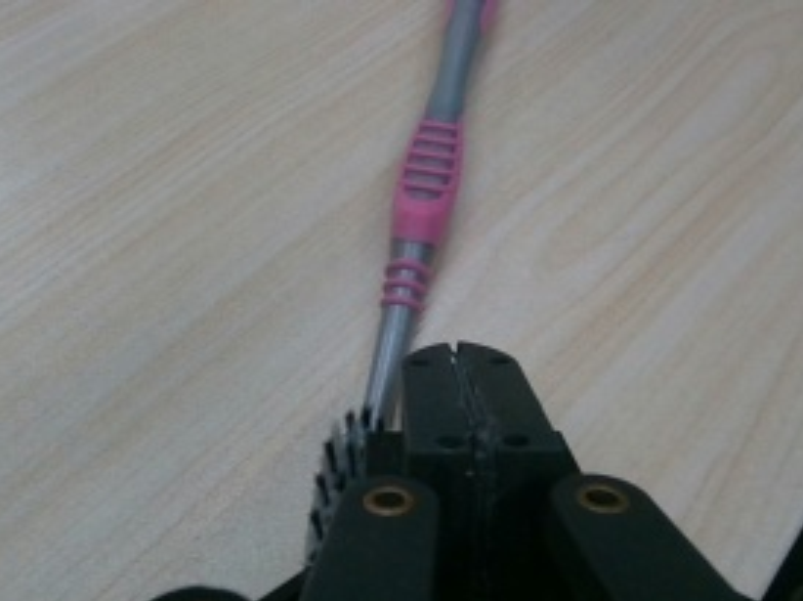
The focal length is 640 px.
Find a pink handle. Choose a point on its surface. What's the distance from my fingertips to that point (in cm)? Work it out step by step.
Where the fingertips would meet: at (458, 394), depth ~ 11.4 cm
Pink handle: at (429, 183), depth ~ 13.5 cm
Forward = object depth - fingertip depth = 13.5 - 11.4 = 2.1 cm
Right of the fingertips ~ -0.4 cm
Down from the fingertips ~ -4.3 cm
Total distance = sqrt(forward**2 + right**2 + down**2) = sqrt(2.1**2 + (-0.4)**2 + (-4.3)**2) = 4.8 cm
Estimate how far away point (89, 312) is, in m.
0.13
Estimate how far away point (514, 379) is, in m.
0.09
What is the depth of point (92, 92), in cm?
15.7
